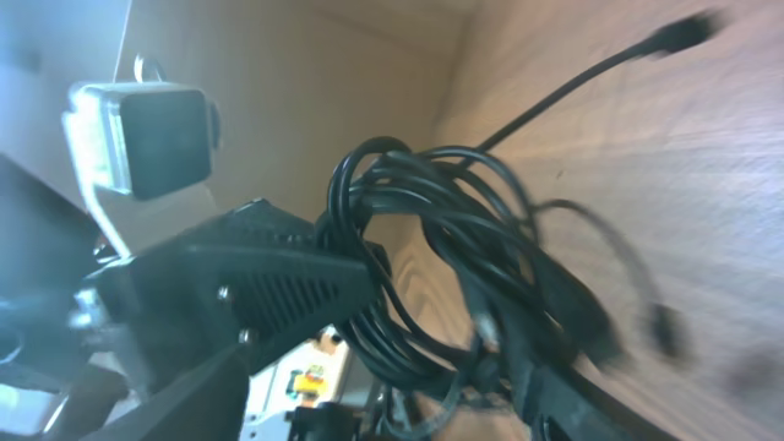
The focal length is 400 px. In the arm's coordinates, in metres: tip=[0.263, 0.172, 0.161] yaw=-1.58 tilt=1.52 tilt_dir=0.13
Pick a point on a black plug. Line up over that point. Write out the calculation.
Black plug: at (687, 32)
Where the gripper would land: right of the image
Gap right in the image ≈ 0.108 m (measured parallel to the ground, though from here the point appears left of the landing spot)
Gap up in the image ≈ 0.229 m
Image right, in the arm's axes = (cos(yaw), sin(yaw)) = (cos(-1.58), sin(-1.58)) = (-0.009, -1.000)
Image up, in the arm's axes = (-sin(yaw), cos(yaw)) = (1.000, -0.009)
Move = gap right * image right + gap up * image up = 0.108 * (-0.009, -1.000) + 0.229 * (1.000, -0.009) = (0.228, -0.110) m
Goal = tip + move = (0.263, 0.172) + (0.228, -0.110) = (0.491, 0.062) m
Distance to move = sqrt(0.228^2 + (-0.110)^2) = 0.253 m
Lined up before the move (within 0.02 m)? 0.253 >= 0.02, so no
